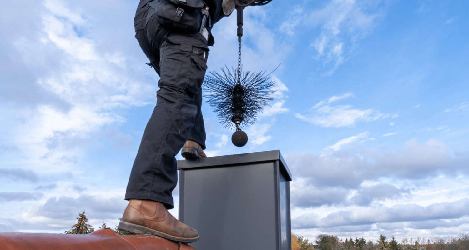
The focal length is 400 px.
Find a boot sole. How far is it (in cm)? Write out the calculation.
Pixel: (153, 232)
Opposite edges: (119, 225), (197, 240)
Span in pixels = √((197 - 119)² + (240 - 225)²) = 79 px
Real span ≈ 29.2 cm
Distance = focal length × real span / span in pixels = 400 × 29.2 / 79 = 147.8 cm
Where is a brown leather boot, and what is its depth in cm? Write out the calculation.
Pixel: (155, 221)
Opposite edges: (123, 211), (198, 236)
Span in pixels = √((198 - 123)² + (236 - 211)²) = 79 px
Real span ≈ 29.3 cm
Distance = focal length × real span / span in pixels = 400 × 29.3 / 79 = 148.4 cm
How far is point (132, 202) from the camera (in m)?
1.52
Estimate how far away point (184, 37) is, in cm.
179.1
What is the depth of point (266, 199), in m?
2.13
